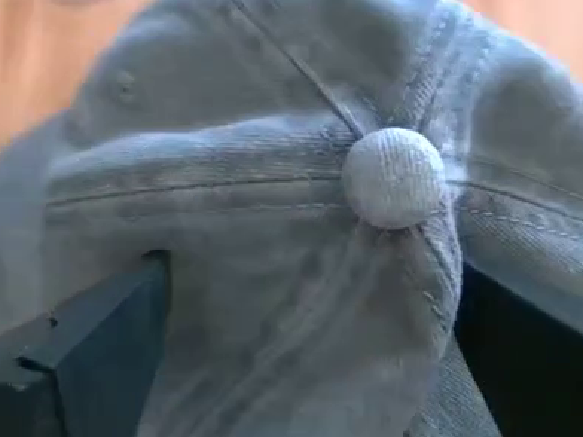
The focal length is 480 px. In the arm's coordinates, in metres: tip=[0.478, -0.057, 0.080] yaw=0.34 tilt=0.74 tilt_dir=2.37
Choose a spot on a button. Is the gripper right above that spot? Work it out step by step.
Button: at (393, 177)
Spot straight below the gripper: (315, 266)
Gap right in the picture: about 0.022 m
Gap up in the picture: about 0.011 m
Picture right, in the arm's axes = (cos(yaw), sin(yaw)) = (cos(0.34), sin(0.34)) = (0.943, 0.333)
Picture up, in the arm's axes = (-sin(yaw), cos(yaw)) = (-0.333, 0.943)
Move = gap right * picture right + gap up * picture up = 0.022 * (0.943, 0.333) + 0.011 * (-0.333, 0.943) = (0.017, 0.018) m
New position = tip + move = (0.478, -0.057) + (0.017, 0.018) = (0.495, -0.039) m
Length of the move = sqrt(0.017^2 + 0.018^2) = 0.025 m
Lined up (within 0.02 m)? 0.025 >= 0.02, so no
